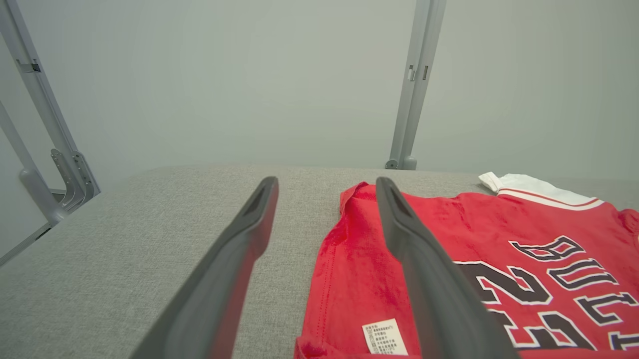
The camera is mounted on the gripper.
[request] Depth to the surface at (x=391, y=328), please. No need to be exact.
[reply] Approximately 7 inches
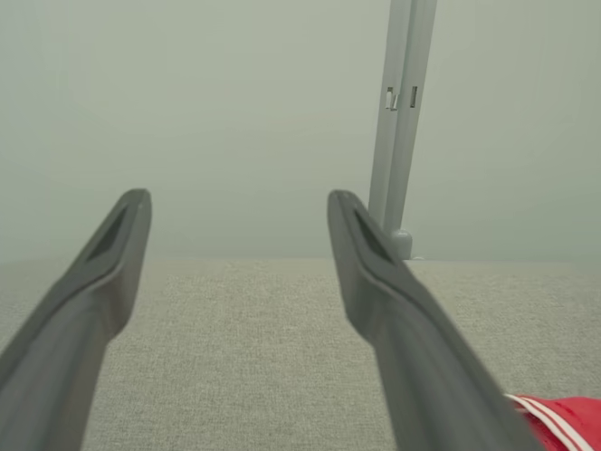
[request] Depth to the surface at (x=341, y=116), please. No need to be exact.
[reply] Approximately 28 inches
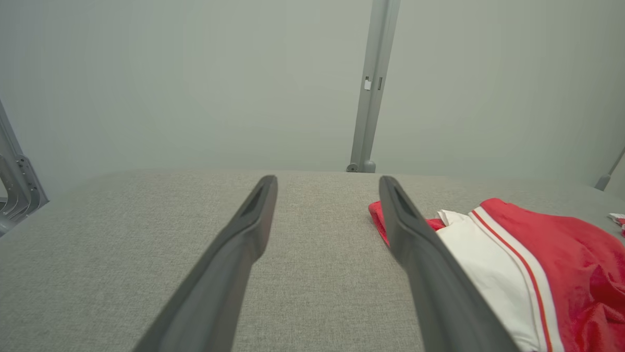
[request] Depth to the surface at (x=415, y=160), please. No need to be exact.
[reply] Approximately 33 inches
